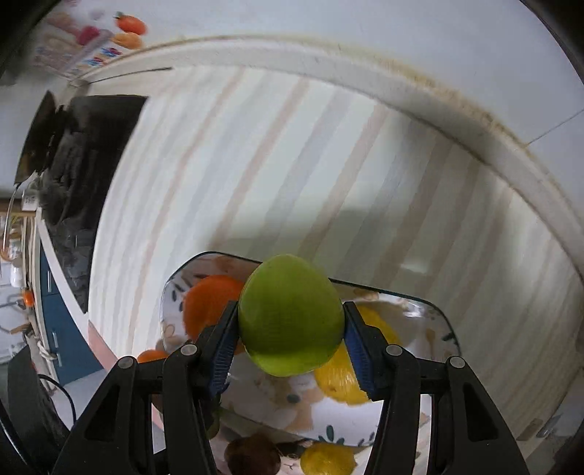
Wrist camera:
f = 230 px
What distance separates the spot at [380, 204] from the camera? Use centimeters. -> Somewhere near 16.5 centimeters.
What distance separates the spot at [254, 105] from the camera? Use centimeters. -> The spot at [254, 105] sits about 18.8 centimeters away.
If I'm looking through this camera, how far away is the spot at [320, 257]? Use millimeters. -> Close to 178 millimeters.
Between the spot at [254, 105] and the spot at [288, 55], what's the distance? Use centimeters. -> About 6.3 centimeters.
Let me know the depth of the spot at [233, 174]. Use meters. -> About 0.195 meters from the camera.
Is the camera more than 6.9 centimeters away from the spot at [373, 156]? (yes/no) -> Yes.
